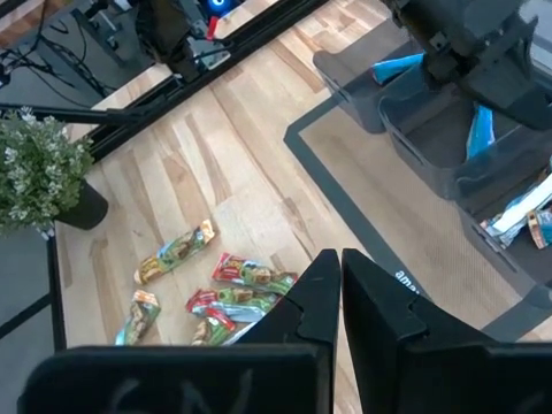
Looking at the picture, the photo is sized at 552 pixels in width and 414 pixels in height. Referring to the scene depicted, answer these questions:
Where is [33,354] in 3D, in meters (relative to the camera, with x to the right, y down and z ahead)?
(-1.056, 0.648, 1.737)

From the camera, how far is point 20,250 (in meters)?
2.16

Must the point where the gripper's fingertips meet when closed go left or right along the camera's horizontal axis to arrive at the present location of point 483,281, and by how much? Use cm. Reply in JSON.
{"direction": "right", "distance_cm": 19.6}

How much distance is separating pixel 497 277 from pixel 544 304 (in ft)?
0.16

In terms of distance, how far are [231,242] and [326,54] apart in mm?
301

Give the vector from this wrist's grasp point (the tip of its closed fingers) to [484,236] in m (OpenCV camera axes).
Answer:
(0.178, 0.010, 0.231)

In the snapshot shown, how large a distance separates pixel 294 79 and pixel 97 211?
40.3cm

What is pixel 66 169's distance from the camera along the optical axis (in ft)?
1.80

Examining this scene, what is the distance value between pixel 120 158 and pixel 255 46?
1.110 ft

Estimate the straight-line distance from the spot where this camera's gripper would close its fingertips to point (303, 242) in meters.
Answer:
0.38

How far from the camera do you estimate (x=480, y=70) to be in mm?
253

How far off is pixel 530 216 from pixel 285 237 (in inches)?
11.21

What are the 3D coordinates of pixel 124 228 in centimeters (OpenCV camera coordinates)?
(-24.5, 3.4, 63.5)

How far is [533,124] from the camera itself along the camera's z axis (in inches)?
10.25

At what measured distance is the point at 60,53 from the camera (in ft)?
5.29

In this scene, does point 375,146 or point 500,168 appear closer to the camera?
point 500,168

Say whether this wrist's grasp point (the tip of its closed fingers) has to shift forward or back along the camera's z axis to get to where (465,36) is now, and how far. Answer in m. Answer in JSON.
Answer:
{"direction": "forward", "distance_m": 0.136}

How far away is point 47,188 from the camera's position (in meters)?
0.54

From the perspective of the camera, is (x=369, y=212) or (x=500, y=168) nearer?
(x=500, y=168)

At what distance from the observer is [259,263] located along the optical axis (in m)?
0.49

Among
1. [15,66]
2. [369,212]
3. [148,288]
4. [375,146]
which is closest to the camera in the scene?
[369,212]

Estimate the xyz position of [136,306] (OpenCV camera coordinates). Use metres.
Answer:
(-0.185, 0.133, 0.518)

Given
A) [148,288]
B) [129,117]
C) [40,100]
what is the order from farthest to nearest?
[40,100], [129,117], [148,288]

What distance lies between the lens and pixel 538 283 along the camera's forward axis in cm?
30.6

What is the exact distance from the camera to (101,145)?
75.2 centimetres

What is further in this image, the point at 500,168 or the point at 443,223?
the point at 443,223

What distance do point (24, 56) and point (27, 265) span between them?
108.3 centimetres
